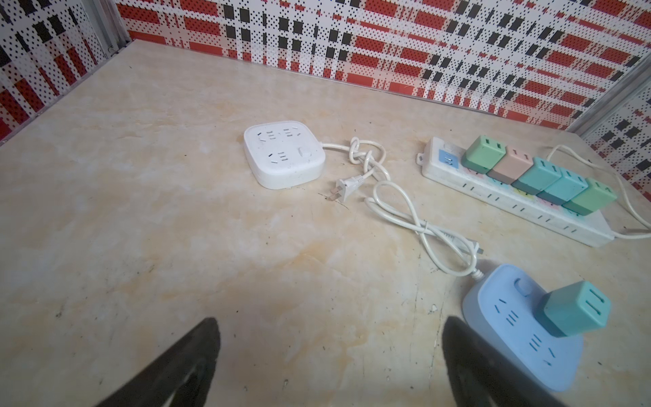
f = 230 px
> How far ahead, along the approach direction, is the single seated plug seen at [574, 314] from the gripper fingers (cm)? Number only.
8
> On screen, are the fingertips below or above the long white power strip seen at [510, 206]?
Below.
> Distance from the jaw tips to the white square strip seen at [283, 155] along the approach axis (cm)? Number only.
23
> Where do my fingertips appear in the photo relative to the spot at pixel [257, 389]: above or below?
Above.
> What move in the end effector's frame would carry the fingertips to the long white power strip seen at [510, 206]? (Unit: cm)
right by 29, down by 9, forward by 26
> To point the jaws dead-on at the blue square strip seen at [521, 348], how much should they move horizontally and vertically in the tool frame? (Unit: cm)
right by 18, down by 13
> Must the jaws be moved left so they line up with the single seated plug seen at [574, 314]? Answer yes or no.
No.
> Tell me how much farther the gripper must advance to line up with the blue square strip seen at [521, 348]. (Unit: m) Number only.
0.07
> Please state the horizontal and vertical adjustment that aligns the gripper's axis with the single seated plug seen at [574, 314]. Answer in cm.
right by 22, down by 9
